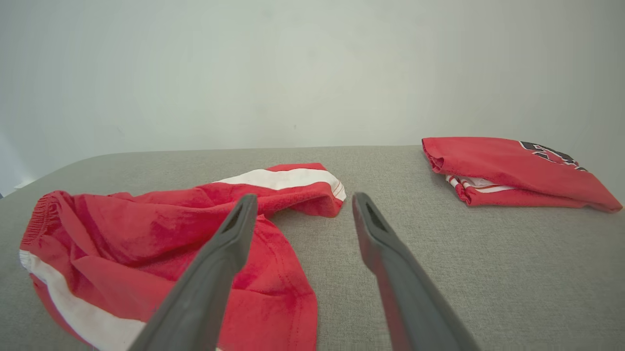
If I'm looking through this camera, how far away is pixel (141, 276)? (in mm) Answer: 188
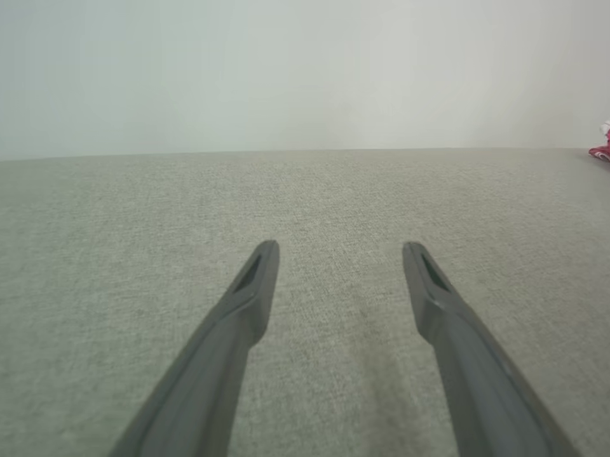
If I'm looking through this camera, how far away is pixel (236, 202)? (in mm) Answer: 196
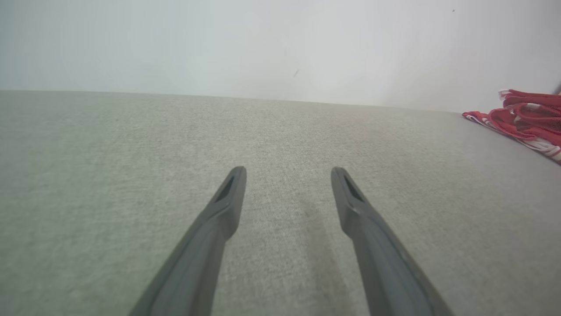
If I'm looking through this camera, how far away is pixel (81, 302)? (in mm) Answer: 71
